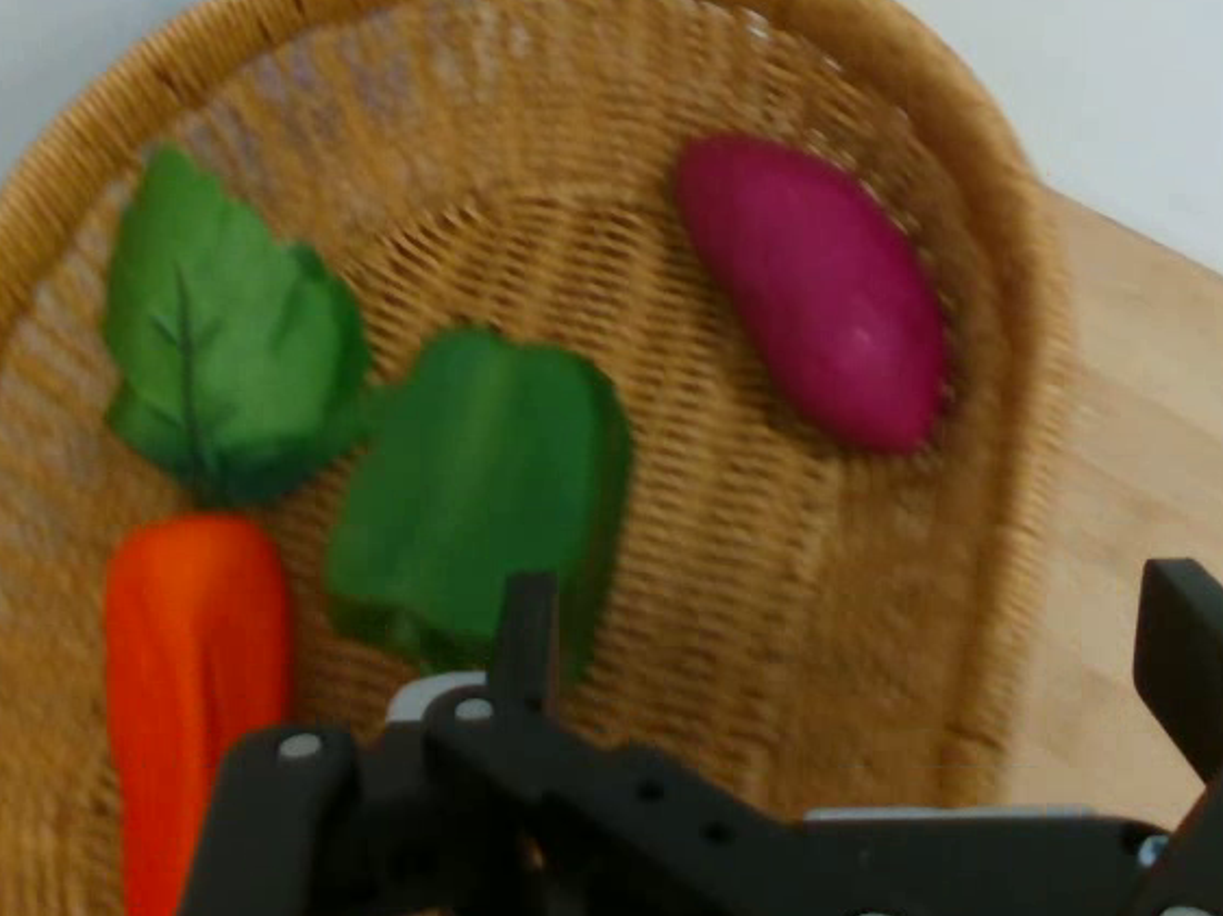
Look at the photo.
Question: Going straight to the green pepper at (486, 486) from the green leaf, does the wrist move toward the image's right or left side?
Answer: Right.

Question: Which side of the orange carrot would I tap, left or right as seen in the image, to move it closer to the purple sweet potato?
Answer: Left.

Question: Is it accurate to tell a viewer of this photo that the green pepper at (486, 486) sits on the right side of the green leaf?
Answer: Yes.

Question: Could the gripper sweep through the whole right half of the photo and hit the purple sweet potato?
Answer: Yes.

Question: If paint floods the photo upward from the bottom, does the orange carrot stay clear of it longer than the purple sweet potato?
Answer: No.

